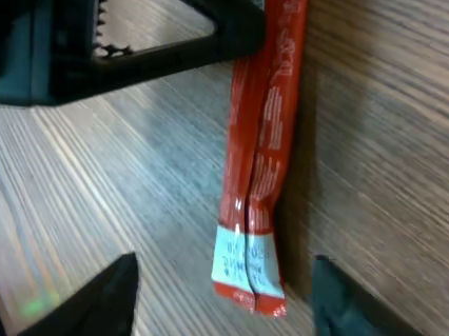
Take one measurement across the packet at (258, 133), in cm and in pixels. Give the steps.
Actual size ≈ 2.7 cm
Opposite edges: (227, 132), (292, 136)
Size in pixels = sqrt((292 - 227)^2 + (136 - 132)^2) = 65 px
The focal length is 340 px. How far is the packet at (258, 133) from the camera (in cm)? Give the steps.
Depth = focal length * actual size / size in pixels = 340 * 2.7 / 65 = 14.1 cm
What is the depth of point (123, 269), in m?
0.082
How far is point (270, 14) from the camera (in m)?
0.130
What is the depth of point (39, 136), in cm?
26.7
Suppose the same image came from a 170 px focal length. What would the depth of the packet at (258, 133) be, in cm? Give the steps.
Depth = focal length * actual size / size in pixels = 170 * 2.7 / 65 = 7.1 cm
